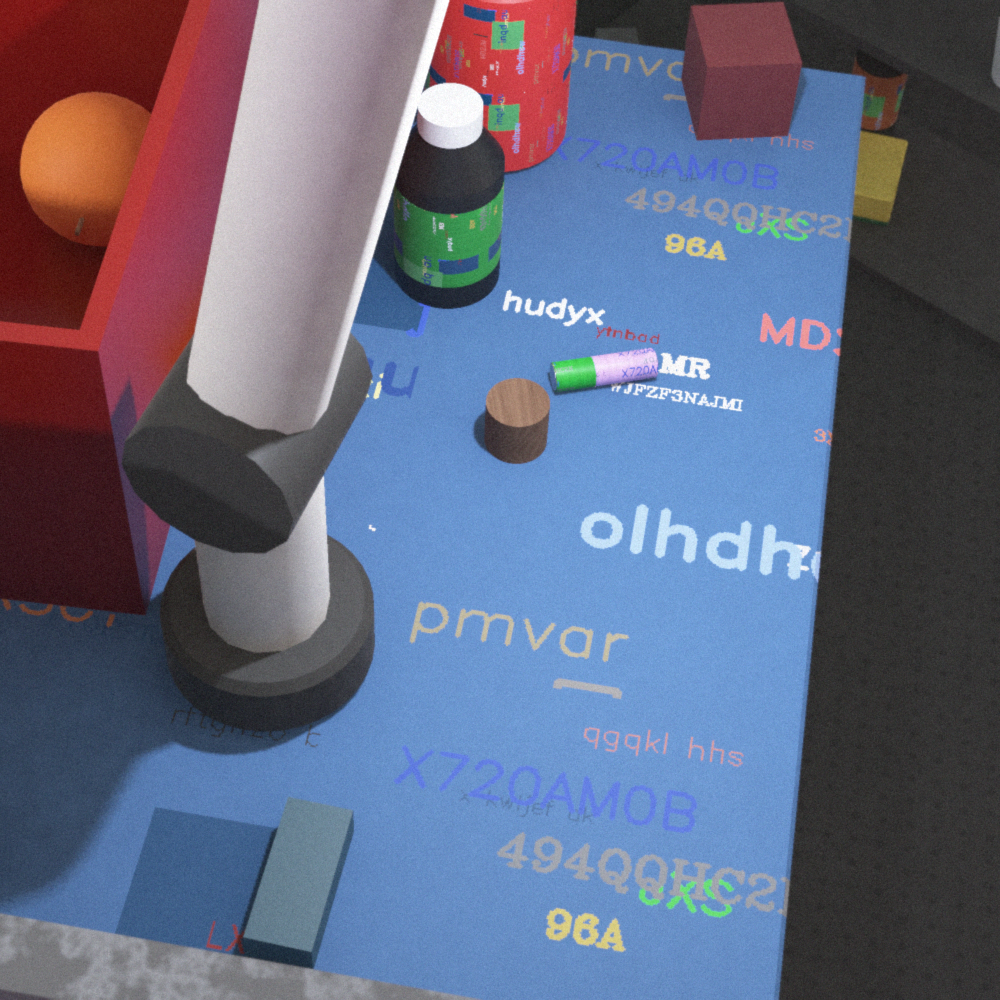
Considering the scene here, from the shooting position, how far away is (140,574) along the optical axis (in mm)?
855

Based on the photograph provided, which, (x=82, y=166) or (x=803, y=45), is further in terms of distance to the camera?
(x=803, y=45)

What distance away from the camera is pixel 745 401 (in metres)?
0.96

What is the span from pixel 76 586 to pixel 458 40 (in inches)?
13.01

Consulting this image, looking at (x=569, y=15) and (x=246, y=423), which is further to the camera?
(x=569, y=15)

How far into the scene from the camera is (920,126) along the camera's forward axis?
7.712 ft

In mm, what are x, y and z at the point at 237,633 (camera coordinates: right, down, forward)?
(-106, 54, 816)

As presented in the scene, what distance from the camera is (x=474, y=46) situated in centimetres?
98.4

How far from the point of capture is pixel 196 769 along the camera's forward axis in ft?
2.72

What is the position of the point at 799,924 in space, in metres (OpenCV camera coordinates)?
(0.257, 0.364, 1.733)

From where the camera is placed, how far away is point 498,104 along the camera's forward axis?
1010mm

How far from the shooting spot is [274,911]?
30.41 inches

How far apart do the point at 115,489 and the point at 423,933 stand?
0.700 ft

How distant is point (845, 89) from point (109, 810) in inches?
22.49

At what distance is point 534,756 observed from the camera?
838 millimetres

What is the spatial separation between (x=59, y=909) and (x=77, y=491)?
0.540ft
